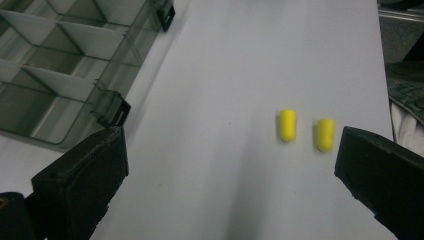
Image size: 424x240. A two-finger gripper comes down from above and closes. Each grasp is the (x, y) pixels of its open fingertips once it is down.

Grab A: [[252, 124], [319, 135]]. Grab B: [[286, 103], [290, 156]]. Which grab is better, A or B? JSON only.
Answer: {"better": "B", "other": "blocked"}

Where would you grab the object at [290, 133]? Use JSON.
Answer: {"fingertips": [[265, 127], [306, 129]]}

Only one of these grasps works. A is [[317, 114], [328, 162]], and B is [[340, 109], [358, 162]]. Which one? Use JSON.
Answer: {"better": "A", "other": "misses"}

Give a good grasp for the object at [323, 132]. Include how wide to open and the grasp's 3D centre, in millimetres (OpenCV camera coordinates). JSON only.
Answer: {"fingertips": [[302, 135], [345, 139]], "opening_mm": 34, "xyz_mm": [90, 14, 174]}

